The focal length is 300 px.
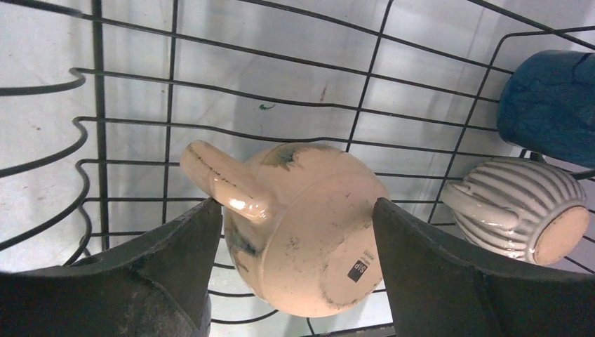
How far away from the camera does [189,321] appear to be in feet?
0.339

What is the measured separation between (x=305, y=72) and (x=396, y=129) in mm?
104

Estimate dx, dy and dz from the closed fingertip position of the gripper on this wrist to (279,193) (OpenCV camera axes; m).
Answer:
(-0.008, -0.005, -0.003)

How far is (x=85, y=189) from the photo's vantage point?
20.2cm

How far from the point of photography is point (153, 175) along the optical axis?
21.6cm

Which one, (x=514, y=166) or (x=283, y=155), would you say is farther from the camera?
(x=514, y=166)

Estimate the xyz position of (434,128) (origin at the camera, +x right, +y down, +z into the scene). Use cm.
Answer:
(13.1, -3.9, 29.2)

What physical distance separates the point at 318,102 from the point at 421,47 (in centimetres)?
9.8

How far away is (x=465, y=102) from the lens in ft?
0.960

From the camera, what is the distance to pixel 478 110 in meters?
0.296

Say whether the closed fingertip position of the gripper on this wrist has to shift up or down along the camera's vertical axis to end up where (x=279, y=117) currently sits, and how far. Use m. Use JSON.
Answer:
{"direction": "up", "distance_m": 0.056}

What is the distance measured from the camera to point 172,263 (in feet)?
0.295

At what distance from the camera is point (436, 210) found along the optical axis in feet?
1.045

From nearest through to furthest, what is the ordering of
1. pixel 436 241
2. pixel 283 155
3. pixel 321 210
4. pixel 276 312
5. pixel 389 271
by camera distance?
1. pixel 436 241
2. pixel 389 271
3. pixel 321 210
4. pixel 283 155
5. pixel 276 312

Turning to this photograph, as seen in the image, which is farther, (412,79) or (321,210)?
(412,79)

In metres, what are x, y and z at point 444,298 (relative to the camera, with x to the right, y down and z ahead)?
(0.037, 0.033, 0.077)

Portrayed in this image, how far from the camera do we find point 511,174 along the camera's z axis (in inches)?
10.28

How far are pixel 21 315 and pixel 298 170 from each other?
0.399ft

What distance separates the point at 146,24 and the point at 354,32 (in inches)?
5.62

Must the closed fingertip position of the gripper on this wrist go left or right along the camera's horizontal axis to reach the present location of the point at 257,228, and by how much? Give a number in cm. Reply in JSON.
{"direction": "left", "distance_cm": 1.9}

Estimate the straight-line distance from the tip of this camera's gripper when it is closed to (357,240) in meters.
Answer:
0.036

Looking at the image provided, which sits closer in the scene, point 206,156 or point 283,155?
point 206,156

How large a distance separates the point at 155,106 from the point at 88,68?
41 millimetres

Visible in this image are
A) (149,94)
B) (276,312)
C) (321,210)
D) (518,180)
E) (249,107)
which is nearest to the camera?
(321,210)

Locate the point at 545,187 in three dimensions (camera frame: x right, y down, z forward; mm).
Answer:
(200, 15, 243)

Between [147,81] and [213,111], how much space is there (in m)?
0.046

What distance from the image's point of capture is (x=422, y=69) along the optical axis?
0.261 metres
